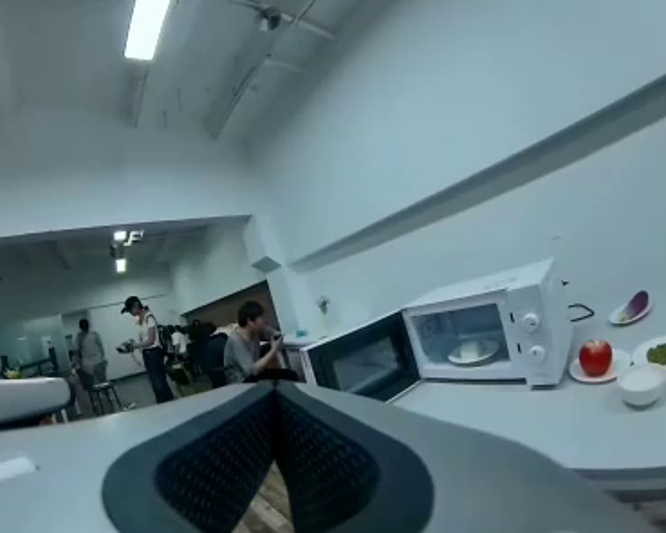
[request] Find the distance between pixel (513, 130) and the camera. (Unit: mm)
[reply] It's 1236 millimeters away.
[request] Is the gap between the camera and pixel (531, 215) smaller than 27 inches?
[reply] No
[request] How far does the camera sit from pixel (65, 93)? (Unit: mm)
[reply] Close to 1431 millimeters.
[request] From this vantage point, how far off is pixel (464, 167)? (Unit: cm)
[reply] 146.2 centimeters or so.
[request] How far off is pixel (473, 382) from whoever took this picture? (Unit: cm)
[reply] 72.5 centimeters.
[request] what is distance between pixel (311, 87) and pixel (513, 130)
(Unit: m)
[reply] Looks like 1.665 meters.
